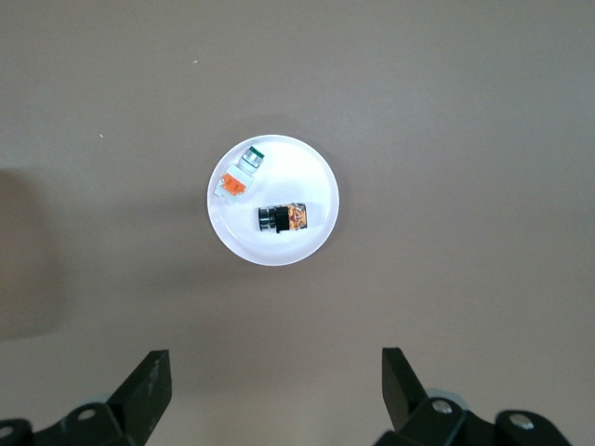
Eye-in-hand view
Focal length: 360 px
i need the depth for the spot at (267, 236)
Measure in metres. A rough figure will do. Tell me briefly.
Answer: The scene depth at the spot at (267, 236) is 0.52 m.
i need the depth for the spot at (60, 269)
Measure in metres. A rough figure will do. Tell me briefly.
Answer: The scene depth at the spot at (60, 269) is 0.53 m.
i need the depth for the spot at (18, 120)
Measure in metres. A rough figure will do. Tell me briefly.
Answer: The scene depth at the spot at (18, 120) is 0.49 m.
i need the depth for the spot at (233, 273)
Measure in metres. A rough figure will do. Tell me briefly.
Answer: The scene depth at the spot at (233, 273) is 0.54 m.
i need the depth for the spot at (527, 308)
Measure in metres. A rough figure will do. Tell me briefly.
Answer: The scene depth at the spot at (527, 308) is 0.55 m.
